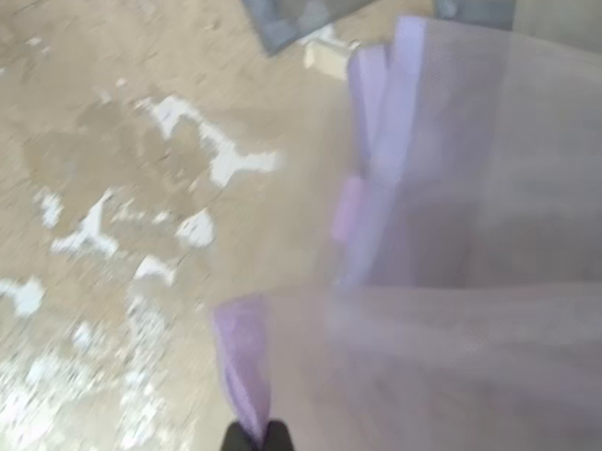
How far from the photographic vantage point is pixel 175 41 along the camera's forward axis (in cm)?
21.2

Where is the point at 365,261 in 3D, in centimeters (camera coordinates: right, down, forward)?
(2.0, 1.0, 17.0)

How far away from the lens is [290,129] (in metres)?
0.210

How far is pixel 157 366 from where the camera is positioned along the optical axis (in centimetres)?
19.6

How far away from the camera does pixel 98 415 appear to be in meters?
0.193

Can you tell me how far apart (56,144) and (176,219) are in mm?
63

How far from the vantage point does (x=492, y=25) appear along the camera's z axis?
0.628 ft

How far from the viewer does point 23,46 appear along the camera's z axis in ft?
0.683

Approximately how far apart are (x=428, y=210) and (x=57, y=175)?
151 mm

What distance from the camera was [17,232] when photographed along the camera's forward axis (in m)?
0.199

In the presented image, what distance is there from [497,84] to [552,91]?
1.9 cm

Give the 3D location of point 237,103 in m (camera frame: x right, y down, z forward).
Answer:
(-0.029, -0.050, 0.211)

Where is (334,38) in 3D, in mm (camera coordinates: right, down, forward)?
(14, -78, 215)

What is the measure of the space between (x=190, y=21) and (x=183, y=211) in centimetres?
8.2

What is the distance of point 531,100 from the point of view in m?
0.181

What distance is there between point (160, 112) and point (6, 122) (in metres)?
0.069

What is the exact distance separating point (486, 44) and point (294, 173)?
0.281 ft

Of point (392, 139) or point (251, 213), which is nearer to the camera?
point (392, 139)

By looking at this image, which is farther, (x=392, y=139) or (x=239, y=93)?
(x=239, y=93)

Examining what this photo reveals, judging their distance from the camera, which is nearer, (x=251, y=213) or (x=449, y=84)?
(x=449, y=84)

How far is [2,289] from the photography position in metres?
0.196
